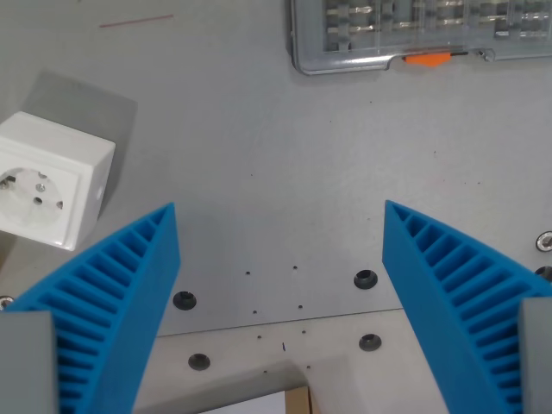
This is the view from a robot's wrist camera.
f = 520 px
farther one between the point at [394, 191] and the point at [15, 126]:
the point at [394, 191]
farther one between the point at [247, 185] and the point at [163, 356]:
the point at [163, 356]
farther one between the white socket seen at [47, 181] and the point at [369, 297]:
the point at [369, 297]
